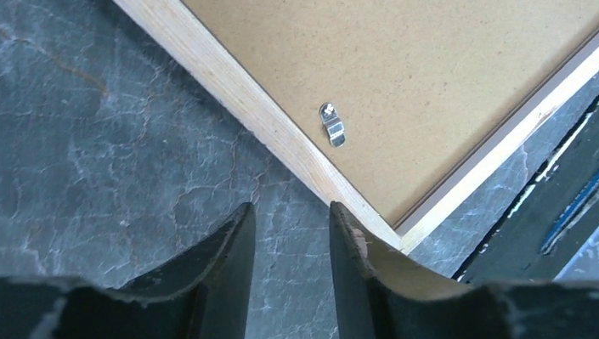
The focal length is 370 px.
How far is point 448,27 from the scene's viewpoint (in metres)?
0.173

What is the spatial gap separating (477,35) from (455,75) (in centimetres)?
2.1

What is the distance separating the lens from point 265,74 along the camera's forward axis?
0.491ft

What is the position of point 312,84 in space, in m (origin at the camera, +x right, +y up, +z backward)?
(0.005, 0.037, -0.159)

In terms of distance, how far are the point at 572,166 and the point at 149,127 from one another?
0.297 meters

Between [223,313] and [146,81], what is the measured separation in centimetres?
10.0

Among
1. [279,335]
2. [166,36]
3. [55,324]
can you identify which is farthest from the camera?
[279,335]

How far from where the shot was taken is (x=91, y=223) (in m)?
0.158

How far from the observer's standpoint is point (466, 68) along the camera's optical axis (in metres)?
0.187

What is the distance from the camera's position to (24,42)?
12.3 centimetres

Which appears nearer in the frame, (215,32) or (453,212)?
(215,32)

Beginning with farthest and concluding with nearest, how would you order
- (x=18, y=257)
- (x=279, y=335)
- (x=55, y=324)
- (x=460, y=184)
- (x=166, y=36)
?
(x=279, y=335) > (x=460, y=184) > (x=18, y=257) > (x=166, y=36) > (x=55, y=324)

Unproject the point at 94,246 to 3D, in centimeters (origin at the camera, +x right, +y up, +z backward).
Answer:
(-9.2, -3.5, -16.4)

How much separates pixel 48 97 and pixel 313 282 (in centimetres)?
16.7

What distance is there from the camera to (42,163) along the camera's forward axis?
0.463 ft

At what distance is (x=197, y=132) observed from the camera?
159 mm

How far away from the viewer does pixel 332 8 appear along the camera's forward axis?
148 millimetres

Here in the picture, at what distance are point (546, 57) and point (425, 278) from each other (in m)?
0.193

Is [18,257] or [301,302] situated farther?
[301,302]

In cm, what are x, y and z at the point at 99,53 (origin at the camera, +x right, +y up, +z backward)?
(-7.4, 4.3, -13.3)

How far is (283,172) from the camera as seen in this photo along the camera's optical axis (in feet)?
0.604

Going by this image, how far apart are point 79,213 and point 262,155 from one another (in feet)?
0.272

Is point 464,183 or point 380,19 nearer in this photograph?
point 380,19
